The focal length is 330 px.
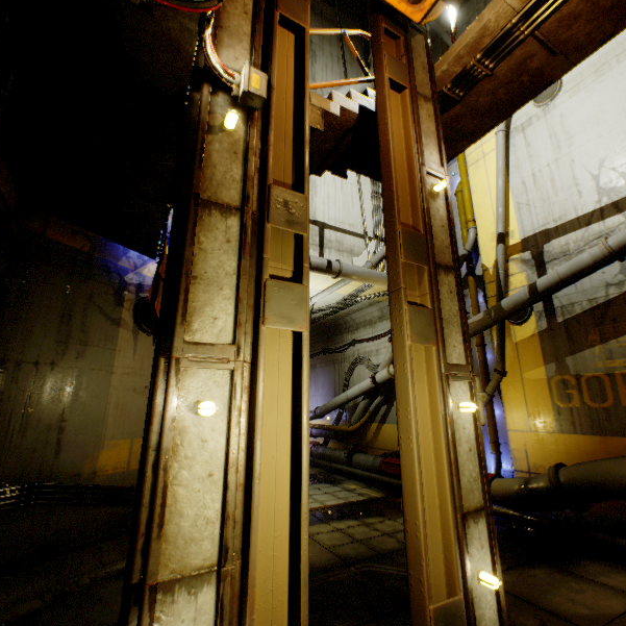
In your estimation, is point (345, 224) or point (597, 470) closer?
point (597, 470)

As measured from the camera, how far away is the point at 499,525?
25.0 ft

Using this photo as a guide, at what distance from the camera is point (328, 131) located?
6.06m

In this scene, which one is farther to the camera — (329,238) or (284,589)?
(329,238)

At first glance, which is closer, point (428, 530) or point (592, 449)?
point (428, 530)

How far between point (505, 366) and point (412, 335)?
769 cm

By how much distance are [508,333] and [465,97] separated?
6694mm

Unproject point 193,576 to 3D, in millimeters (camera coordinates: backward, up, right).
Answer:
(-2390, -1870, -849)

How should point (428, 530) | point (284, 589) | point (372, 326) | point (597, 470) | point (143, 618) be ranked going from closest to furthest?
point (143, 618) → point (284, 589) → point (428, 530) → point (597, 470) → point (372, 326)

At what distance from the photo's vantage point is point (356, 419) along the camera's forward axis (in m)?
14.8

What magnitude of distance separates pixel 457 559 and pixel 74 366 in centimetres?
624

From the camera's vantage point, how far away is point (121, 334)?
6.56 metres

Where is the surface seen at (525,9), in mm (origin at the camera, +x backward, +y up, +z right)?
(-4753, 4386, 3076)

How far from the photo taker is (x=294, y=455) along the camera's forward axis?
303cm

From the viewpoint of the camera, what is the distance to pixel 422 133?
5.11 metres

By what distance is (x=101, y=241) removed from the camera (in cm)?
644

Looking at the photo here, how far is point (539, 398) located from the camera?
352 inches

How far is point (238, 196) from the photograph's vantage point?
331 centimetres

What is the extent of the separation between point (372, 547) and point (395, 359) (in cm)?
477

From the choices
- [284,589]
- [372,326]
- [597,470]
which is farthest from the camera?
[372,326]

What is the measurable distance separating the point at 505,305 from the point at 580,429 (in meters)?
3.42

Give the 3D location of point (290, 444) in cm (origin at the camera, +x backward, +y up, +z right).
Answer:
(-304, -119, -21)

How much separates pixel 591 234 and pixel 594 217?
45 centimetres
